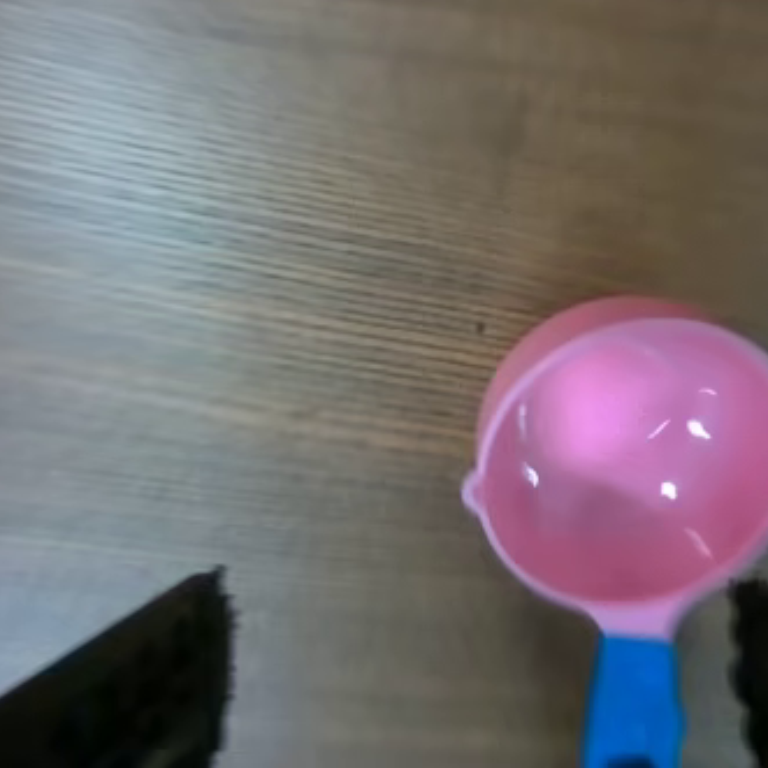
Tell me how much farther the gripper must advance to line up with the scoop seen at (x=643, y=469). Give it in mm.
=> 103
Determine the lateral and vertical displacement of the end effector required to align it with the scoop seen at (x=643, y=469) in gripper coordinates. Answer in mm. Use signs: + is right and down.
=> [41, 49]
